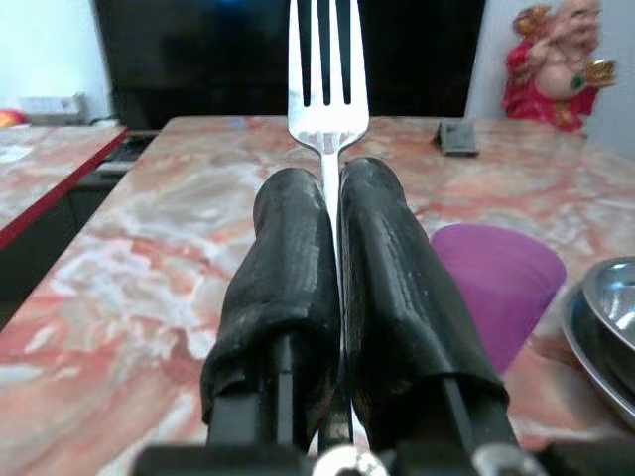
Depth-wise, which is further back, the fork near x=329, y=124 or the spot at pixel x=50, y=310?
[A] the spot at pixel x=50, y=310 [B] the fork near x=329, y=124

A

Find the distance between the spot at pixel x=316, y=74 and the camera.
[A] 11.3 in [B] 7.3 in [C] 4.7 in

C

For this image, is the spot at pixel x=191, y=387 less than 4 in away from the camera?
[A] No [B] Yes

A

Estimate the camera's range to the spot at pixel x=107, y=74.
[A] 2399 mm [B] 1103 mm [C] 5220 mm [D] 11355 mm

B

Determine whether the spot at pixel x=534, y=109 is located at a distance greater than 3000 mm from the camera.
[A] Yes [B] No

B

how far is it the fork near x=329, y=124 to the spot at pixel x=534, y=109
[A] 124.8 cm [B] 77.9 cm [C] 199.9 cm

A

